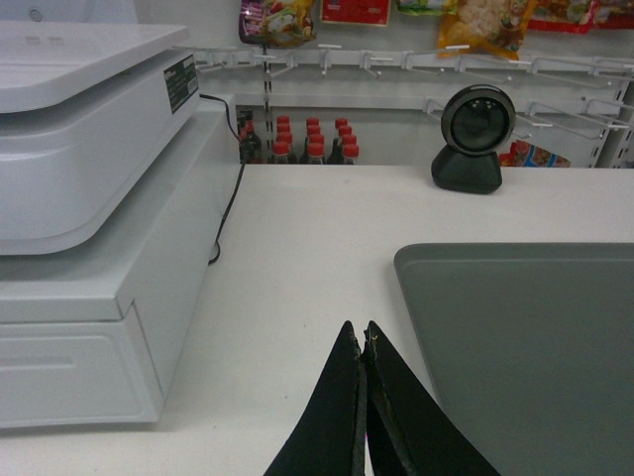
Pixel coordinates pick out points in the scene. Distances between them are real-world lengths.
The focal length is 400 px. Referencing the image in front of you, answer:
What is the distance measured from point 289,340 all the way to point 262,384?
0.149ft

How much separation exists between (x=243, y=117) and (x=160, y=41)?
0.649 m

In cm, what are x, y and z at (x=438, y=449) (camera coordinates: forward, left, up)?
(6.3, -1.8, -3.2)

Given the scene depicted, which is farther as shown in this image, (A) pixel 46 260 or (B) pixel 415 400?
(A) pixel 46 260

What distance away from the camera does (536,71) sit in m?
0.949

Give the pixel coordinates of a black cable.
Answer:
(230,203)

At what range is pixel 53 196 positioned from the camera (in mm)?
168

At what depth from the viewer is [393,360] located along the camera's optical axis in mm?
82

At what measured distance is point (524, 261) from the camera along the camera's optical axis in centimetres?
40.4

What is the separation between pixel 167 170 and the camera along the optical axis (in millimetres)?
300

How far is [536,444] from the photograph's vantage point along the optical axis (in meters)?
0.239

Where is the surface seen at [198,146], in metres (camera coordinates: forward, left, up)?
(0.350, 0.110, 0.088)

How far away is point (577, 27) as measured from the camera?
0.886m

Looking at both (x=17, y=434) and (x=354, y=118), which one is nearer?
(x=17, y=434)

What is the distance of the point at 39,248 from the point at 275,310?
19.4 centimetres

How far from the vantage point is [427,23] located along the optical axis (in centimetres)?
90.1

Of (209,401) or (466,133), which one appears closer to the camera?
(209,401)

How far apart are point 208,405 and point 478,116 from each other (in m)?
0.474

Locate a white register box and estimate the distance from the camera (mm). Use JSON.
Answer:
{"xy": [88, 148], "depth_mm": 183}
